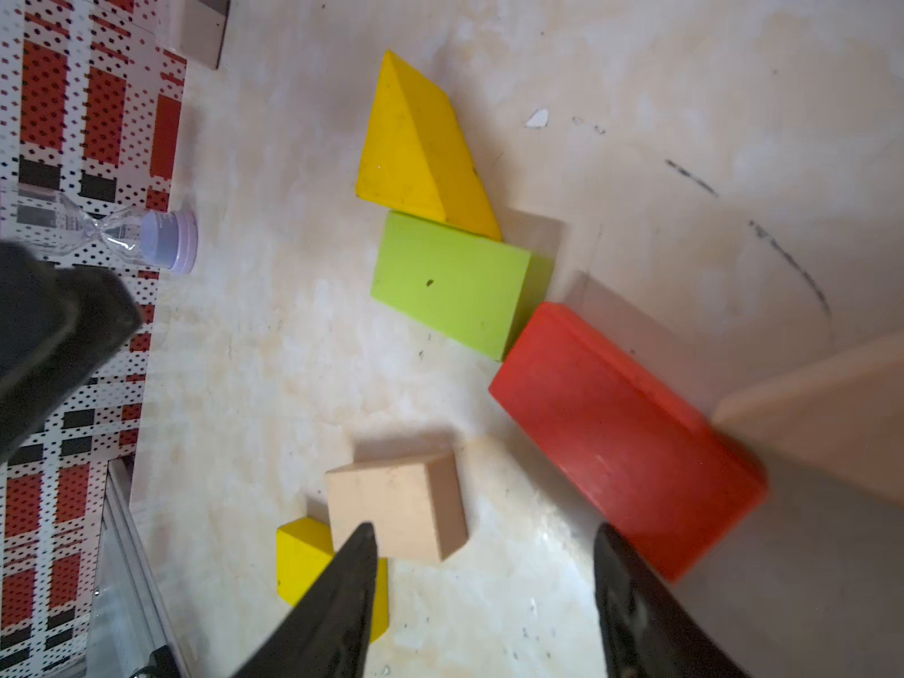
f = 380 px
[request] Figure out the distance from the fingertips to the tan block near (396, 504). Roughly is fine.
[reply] 5 centimetres.
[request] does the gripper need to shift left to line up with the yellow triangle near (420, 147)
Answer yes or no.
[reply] Yes.
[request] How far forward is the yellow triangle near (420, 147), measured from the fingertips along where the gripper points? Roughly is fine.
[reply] 5 centimetres.
